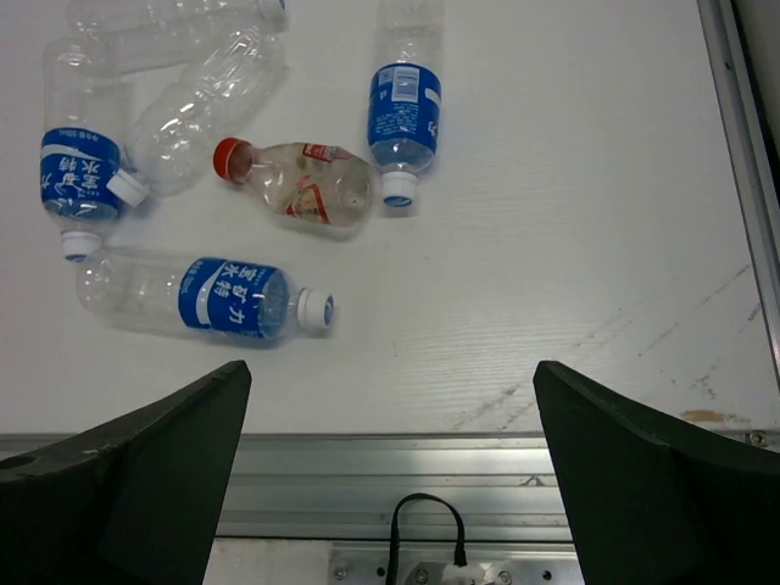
Loading items starting from the right side of the image, is the red-capped bottle located at (x=299, y=183) loaded before or after the aluminium rail located at (x=463, y=488)? after
If you sort the red-capped bottle located at (x=299, y=183) and the aluminium rail located at (x=463, y=488) by negative x ascending, which is at index 0, the red-capped bottle located at (x=299, y=183) or the aluminium rail located at (x=463, y=488)? the aluminium rail
